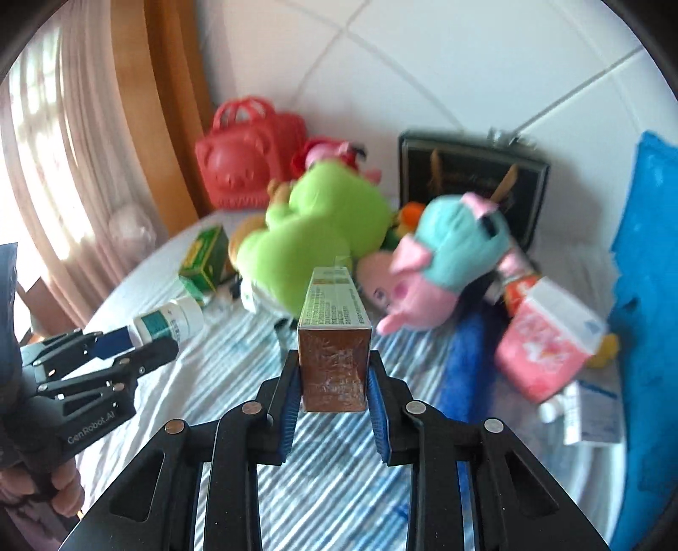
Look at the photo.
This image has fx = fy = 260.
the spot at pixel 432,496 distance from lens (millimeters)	41
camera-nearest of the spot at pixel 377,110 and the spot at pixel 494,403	spot at pixel 494,403
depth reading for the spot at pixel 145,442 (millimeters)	220
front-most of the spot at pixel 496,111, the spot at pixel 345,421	spot at pixel 345,421
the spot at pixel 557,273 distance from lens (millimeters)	330
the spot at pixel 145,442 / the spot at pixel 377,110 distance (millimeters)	709
